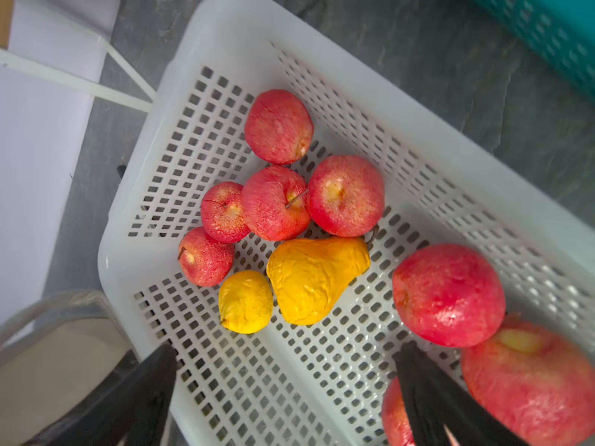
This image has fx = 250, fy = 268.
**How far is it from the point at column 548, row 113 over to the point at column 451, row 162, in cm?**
12.8 cm

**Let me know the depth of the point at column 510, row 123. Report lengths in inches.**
7.1 in

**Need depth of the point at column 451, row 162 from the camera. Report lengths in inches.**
4.3 in

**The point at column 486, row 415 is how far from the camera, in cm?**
6.6 cm

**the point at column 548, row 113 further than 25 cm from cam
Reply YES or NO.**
NO

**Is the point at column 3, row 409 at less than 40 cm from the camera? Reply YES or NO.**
YES

